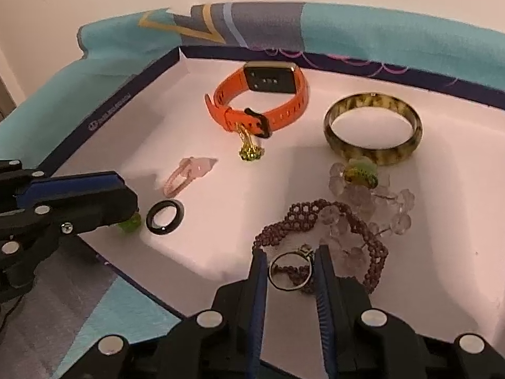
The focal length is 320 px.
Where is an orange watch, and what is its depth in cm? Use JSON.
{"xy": [269, 77], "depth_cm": 23.0}
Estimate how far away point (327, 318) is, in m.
0.082
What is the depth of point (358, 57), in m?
0.264
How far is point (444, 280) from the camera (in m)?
0.128
